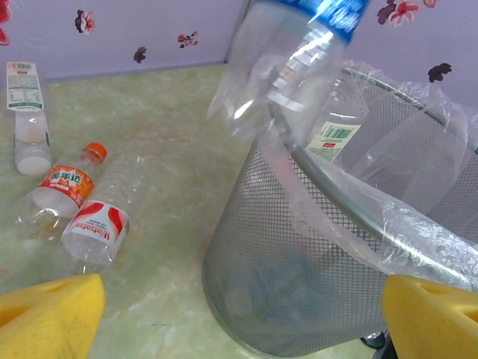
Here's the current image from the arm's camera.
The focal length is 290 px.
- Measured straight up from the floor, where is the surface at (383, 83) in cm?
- It's 27.9 centimeters up.
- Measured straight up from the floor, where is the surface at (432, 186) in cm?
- It's 22.1 centimeters up.
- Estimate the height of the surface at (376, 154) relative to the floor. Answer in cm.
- Its height is 20.4 centimeters.
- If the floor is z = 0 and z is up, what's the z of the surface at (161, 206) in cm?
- It's 0.0 centimeters up.
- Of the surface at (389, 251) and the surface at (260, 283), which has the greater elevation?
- It's the surface at (389, 251).
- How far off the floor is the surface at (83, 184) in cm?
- It's 5.1 centimeters up.
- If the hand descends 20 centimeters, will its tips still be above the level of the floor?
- Yes.
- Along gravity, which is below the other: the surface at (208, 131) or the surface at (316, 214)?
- The surface at (208, 131) is lower.
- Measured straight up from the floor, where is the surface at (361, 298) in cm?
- It's 20.4 centimeters up.
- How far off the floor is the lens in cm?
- It's 37.9 centimeters up.
